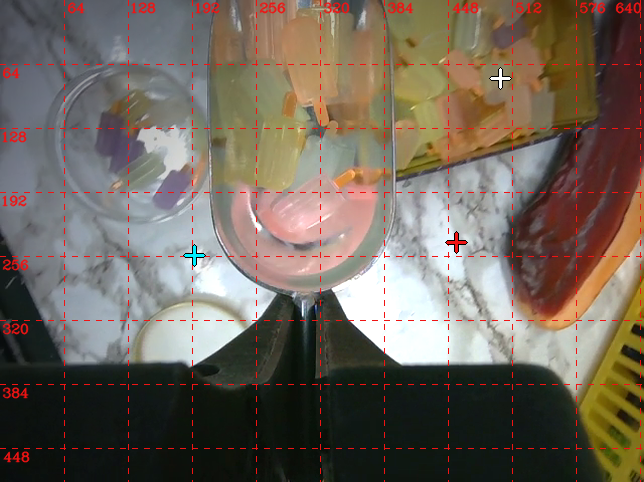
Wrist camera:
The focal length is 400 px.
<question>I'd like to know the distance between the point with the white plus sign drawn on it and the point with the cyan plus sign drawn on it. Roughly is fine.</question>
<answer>Approx. 240 millimetres</answer>
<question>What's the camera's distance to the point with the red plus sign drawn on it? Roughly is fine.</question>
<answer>Approx. 294 millimetres</answer>
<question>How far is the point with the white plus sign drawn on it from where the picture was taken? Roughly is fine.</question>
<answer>Approx. 261 millimetres</answer>
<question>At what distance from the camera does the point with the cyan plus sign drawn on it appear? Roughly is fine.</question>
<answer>Approx. 278 millimetres</answer>
